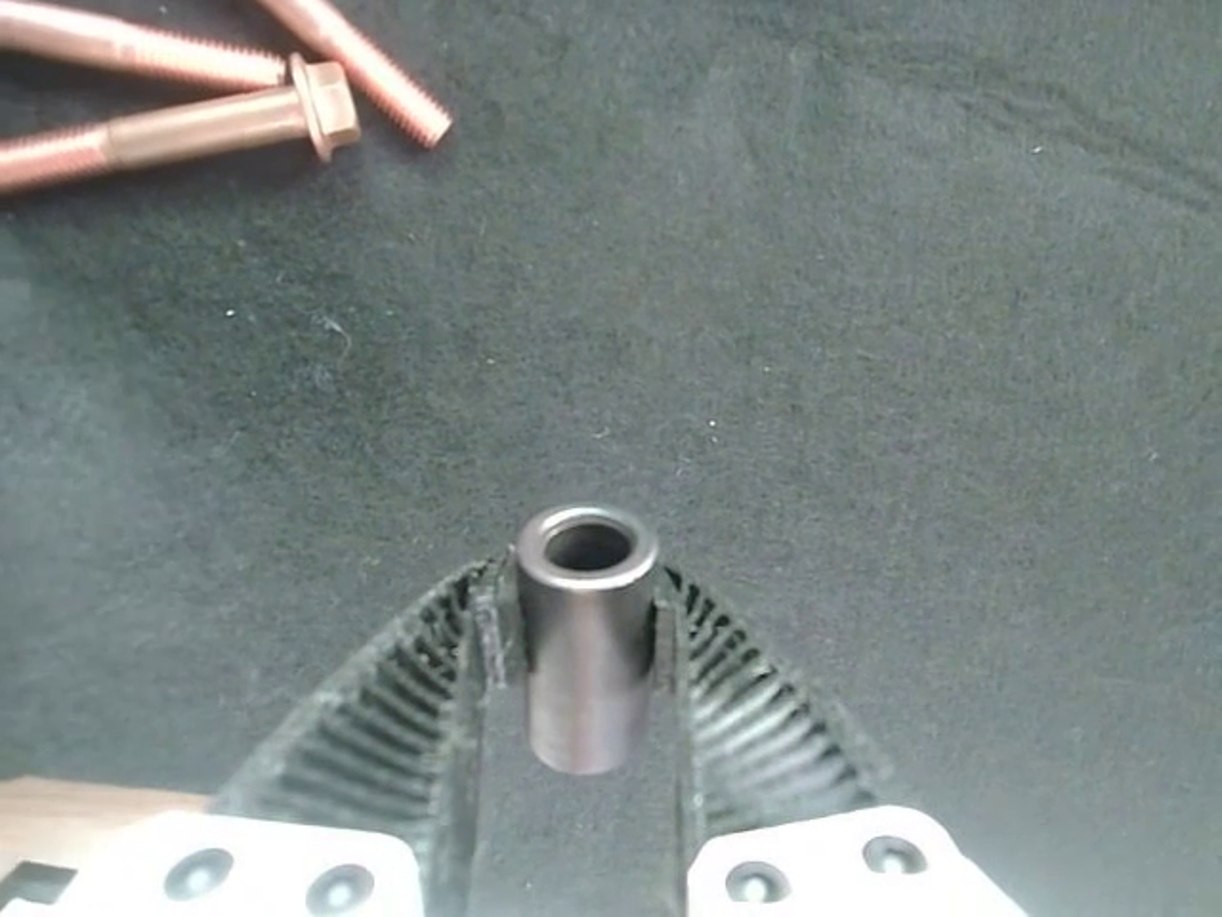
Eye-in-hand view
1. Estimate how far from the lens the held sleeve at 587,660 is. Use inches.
4.7
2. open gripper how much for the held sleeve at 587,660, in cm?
1.8
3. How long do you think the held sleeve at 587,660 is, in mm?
42
